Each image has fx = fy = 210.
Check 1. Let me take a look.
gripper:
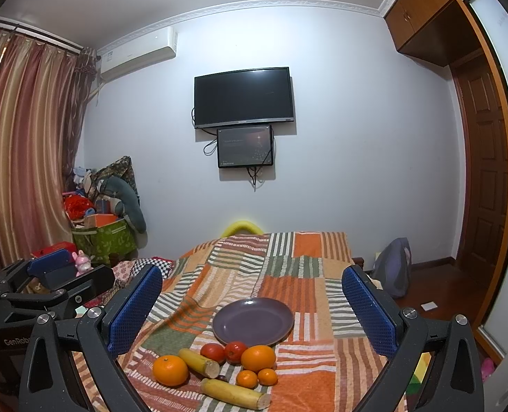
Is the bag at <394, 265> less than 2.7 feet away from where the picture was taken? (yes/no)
No

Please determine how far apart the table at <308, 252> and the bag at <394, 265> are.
3.2 feet

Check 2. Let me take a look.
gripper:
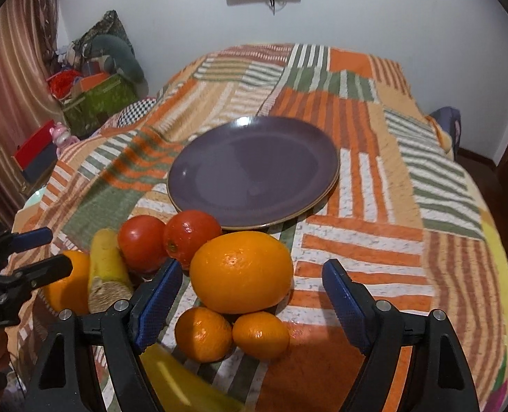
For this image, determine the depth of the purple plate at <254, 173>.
0.8 feet

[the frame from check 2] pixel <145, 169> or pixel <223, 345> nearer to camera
Pixel <223, 345>

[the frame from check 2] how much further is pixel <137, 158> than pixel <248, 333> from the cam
0.6 feet

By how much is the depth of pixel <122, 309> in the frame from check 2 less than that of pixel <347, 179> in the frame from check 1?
4.7 feet

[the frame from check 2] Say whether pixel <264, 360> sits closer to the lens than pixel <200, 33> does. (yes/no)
Yes

